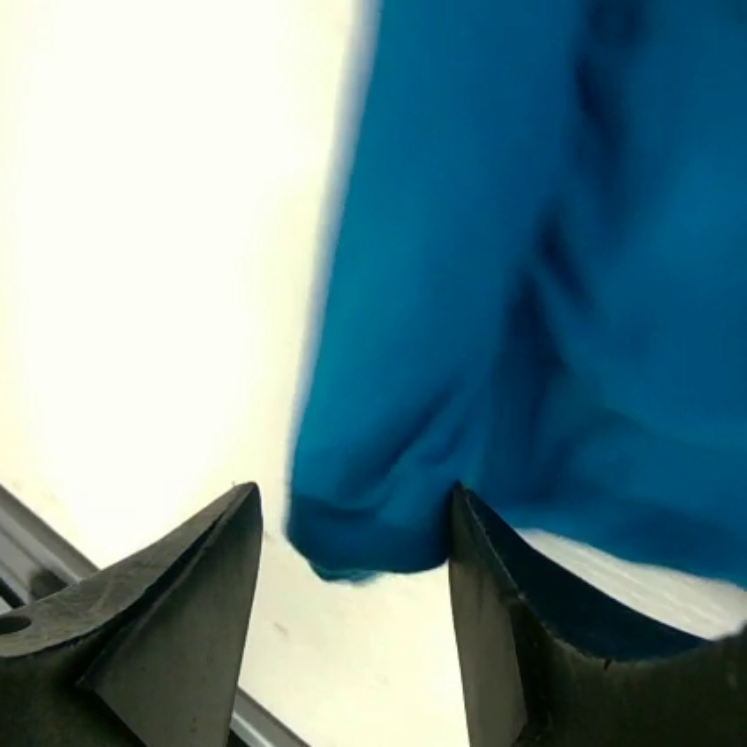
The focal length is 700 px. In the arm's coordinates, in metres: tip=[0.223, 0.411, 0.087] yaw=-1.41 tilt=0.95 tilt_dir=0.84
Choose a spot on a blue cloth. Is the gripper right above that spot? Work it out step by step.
Blue cloth: pixel (627, 288)
Where the gripper would land: (369, 498)
Error right in the image ≈ 0.033 m
Error up in the image ≈ 0.045 m
Image right, in the arm's axes = (cos(yaw), sin(yaw)) = (cos(-1.41), sin(-1.41)) = (0.160, -0.987)
Image up, in the arm's axes = (-sin(yaw), cos(yaw)) = (0.987, 0.160)
Move = error right × image right + error up × image up = 0.033 × (0.160, -0.987) + 0.045 × (0.987, 0.160) = (0.050, -0.025) m
Target = tip + move = (0.223, 0.411) + (0.050, -0.025) = (0.273, 0.386) m
Length of the move = √(0.050² + (-0.025)²) = 0.056 m
Lined up (within 0.02 m)? 0.056 ≥ 0.02, so no
